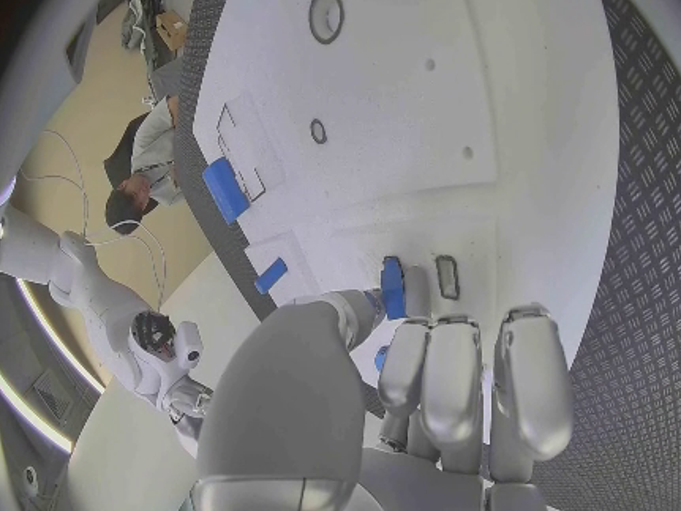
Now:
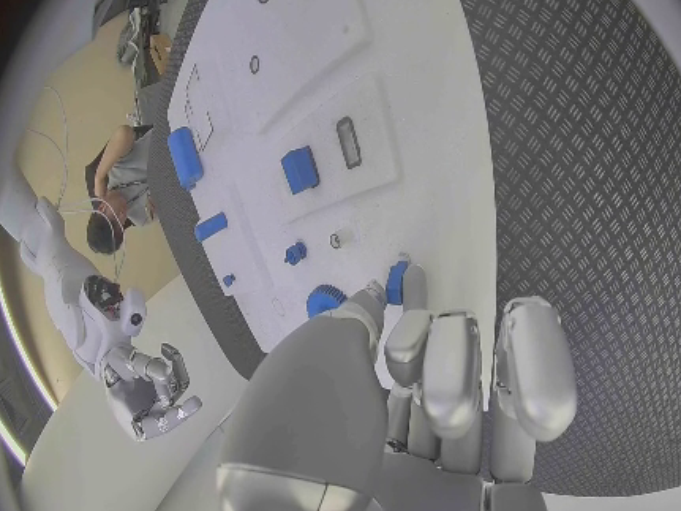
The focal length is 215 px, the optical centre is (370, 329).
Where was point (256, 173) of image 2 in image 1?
[323, 239]
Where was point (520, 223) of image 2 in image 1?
[586, 374]
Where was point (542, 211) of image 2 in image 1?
[606, 372]
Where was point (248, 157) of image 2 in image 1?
[311, 219]
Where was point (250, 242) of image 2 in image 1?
[314, 290]
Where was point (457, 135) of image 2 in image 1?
[559, 311]
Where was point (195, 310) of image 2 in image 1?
[233, 282]
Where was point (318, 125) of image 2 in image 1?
[412, 241]
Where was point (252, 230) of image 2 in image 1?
[315, 278]
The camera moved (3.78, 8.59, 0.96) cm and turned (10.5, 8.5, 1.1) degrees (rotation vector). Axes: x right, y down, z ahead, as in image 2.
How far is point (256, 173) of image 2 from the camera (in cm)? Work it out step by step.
Match in image 1: (323, 239)
Lens distortion: too large to triangulate
Depth by eye ~ 16.0 cm
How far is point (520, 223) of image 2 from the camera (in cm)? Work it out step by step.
Match in image 1: (586, 374)
Lens distortion: too large to triangulate
Depth by eye ~ 9.8 cm
